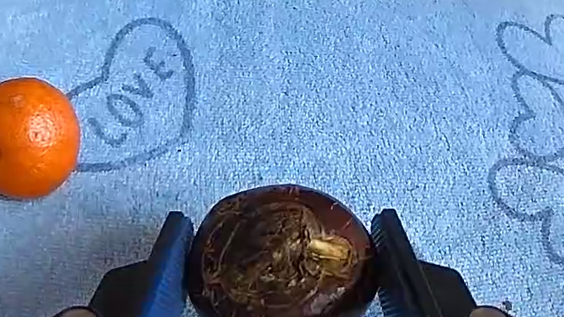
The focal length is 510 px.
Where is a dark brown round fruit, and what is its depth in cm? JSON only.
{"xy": [279, 266], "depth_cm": 10.0}
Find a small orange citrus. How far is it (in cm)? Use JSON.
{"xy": [22, 124], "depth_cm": 14.1}
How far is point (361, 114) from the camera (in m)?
0.205
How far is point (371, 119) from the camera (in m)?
0.204
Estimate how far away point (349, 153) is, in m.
0.190
